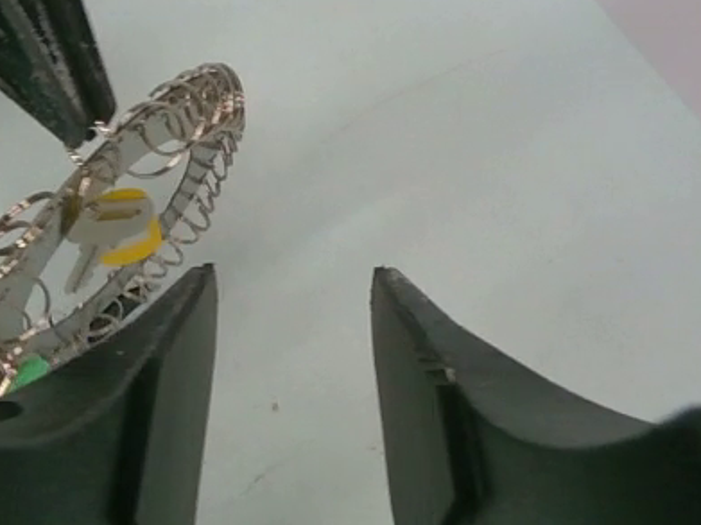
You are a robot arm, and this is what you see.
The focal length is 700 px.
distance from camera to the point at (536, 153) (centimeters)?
Approximately 52.7 cm.
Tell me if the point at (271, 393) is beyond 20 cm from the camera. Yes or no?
Yes.
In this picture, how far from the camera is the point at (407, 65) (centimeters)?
Looks like 52.1 cm.
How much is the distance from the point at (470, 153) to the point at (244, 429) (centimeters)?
Best guess: 25.6 cm.
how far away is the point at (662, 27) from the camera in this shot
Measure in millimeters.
It's 596 mm away.
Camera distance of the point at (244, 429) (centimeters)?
Roughly 36.8 cm from the viewpoint.
